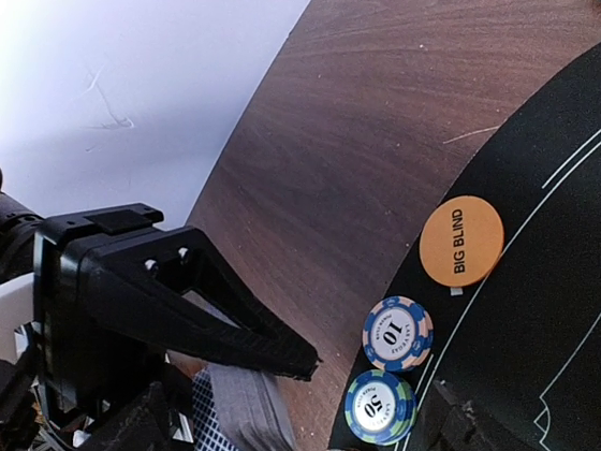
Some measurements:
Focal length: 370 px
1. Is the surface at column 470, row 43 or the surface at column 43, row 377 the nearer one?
the surface at column 43, row 377
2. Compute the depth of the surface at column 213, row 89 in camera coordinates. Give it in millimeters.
499mm
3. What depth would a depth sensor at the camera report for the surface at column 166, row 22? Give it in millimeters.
433mm
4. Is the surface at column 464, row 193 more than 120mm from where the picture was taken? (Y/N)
Y
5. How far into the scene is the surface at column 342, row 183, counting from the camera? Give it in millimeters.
272mm
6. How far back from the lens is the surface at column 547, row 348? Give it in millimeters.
125mm
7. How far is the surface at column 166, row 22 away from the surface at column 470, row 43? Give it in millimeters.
410mm
